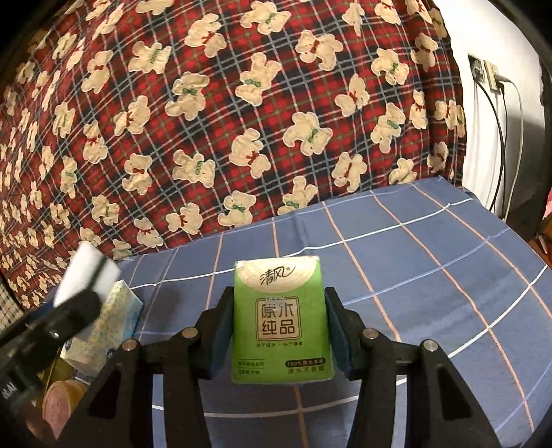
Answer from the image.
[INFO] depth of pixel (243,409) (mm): 122
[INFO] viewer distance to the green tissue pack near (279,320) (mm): 97
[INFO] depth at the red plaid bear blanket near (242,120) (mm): 274
